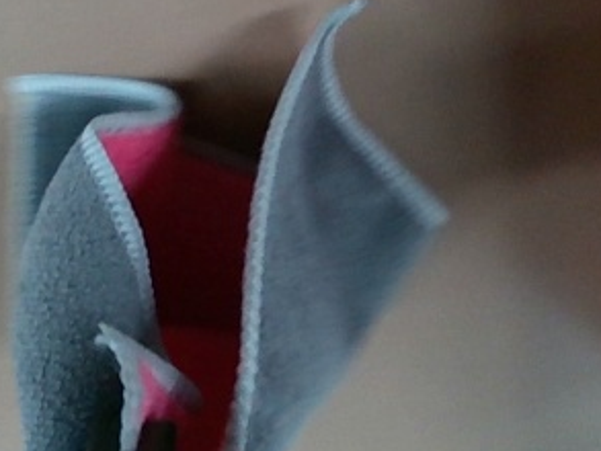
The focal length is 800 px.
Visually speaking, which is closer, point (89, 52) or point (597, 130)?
point (89, 52)

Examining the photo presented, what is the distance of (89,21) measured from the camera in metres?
0.246

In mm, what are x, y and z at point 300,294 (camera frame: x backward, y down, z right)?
(-200, 17, -1)

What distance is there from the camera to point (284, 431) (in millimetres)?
180

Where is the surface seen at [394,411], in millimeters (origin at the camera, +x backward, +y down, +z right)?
(-353, 79, 39)

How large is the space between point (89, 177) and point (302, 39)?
4.29 inches

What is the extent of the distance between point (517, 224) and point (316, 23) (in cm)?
11.3

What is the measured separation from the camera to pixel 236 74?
26.4cm

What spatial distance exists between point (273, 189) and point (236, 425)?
70 mm

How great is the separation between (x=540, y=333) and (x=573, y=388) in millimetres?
37

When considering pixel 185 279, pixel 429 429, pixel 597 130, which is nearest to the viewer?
pixel 185 279

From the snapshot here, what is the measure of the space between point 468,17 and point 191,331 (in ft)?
0.451

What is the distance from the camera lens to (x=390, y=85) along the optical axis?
0.903 feet

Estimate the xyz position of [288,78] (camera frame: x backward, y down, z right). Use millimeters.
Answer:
(-268, -50, -5)

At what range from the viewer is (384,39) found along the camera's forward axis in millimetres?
266

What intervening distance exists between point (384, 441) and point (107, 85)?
0.664ft

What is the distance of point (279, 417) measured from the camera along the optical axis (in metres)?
0.179

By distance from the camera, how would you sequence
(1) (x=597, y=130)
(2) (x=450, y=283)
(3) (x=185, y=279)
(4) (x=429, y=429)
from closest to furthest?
1. (3) (x=185, y=279)
2. (1) (x=597, y=130)
3. (2) (x=450, y=283)
4. (4) (x=429, y=429)

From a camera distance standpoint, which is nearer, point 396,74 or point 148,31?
point 148,31

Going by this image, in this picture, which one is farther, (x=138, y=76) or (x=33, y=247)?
(x=138, y=76)

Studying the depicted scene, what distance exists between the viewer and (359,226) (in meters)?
0.272

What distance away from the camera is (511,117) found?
0.946 feet

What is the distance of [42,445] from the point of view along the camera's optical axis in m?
0.156
